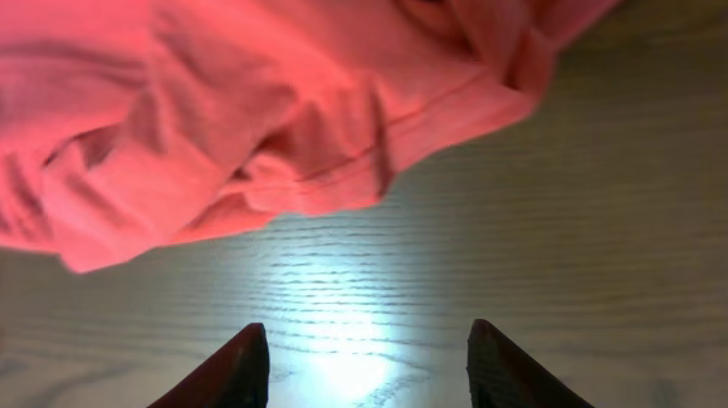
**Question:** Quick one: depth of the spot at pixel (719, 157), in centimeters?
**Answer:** 19.8 cm

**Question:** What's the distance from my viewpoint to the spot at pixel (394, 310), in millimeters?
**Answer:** 238 mm

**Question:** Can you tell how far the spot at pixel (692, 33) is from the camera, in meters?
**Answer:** 0.188 m

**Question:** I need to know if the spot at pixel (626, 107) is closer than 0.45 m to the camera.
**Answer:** yep

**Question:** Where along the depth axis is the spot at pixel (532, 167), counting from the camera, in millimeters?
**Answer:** 210 mm

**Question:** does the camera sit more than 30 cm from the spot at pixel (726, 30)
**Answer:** nope

